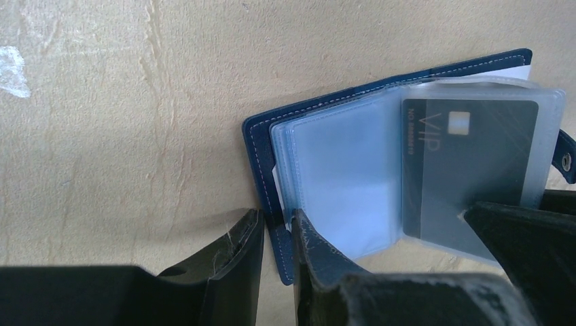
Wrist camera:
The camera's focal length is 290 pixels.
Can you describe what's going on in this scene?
A dark blue stitched holder with clear plastic sleeves lies open on a beige surface, and a dark grey card marked VIP sits in one of the sleeves. Black gripper fingers reach in from the bottom and right edges of the picture, close to the holder.

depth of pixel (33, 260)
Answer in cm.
13.0 cm

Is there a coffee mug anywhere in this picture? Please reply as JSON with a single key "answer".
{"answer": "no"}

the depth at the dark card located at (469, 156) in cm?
14.1 cm

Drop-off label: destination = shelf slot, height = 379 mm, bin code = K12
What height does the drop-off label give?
379 mm

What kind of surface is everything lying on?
It is a plain beige or tan surface with a slightly uneven, wrinkled look.

